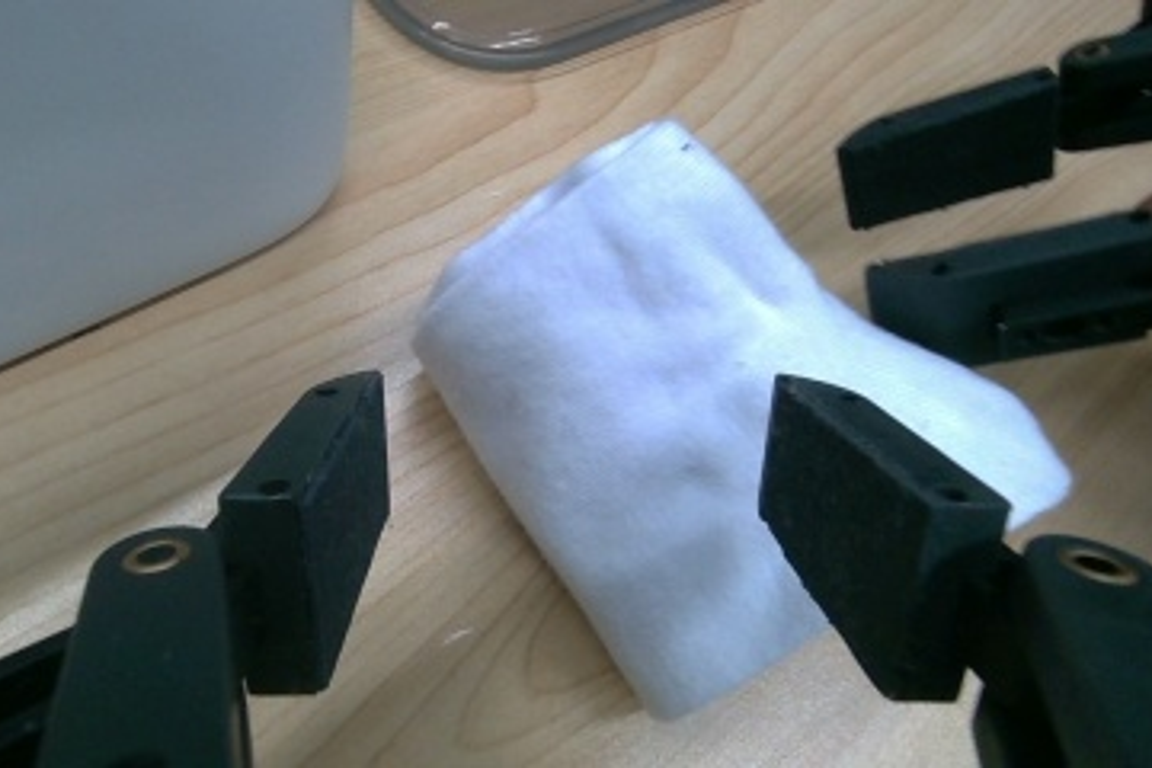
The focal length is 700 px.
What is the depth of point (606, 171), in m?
0.191
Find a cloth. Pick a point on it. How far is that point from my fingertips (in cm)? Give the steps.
Where the fingertips would meet: at (568, 430), depth ≈ 11.4 cm
Cloth: at (680, 433), depth ≈ 18.4 cm
Ahead = object depth - fingertip depth = 18.4 - 11.4 = 7.0 cm
Right of the fingertips ≈ 3.6 cm
Down from the fingertips ≈ 0.6 cm
Total distance = sqrt(ahead^2 + right^2 + down^2) = sqrt(7.0^2 + 3.6^2 + 0.6^2) = 7.9 cm
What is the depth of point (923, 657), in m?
0.077
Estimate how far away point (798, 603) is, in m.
0.173
